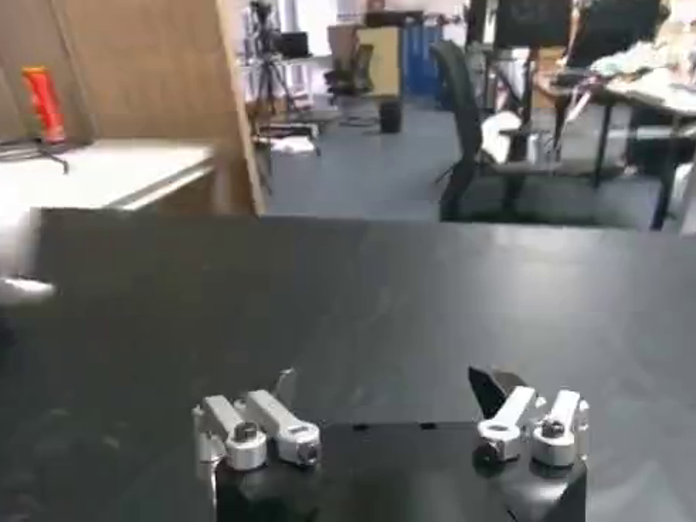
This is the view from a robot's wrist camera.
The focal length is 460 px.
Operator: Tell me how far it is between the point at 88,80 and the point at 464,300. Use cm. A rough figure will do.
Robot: 155
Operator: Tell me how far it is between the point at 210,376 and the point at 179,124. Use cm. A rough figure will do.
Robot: 129
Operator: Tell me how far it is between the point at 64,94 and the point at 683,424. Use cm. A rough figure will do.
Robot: 185
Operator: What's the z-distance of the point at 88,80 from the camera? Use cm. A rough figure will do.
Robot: 152
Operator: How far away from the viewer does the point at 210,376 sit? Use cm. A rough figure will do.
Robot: 36
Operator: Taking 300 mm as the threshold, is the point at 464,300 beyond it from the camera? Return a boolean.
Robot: True
